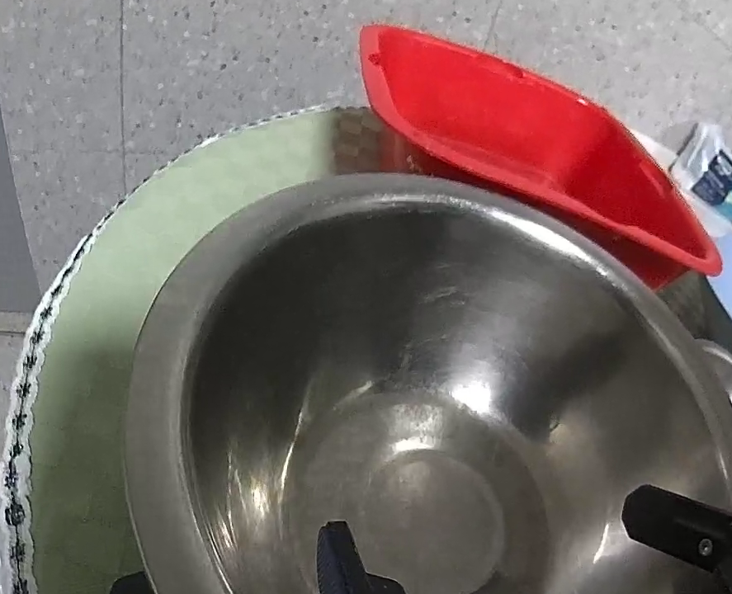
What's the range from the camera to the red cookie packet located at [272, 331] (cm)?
I can't spot any red cookie packet.
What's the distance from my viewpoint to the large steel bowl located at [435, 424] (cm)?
21.9 centimeters
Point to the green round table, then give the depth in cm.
[88, 358], 21.0 centimeters
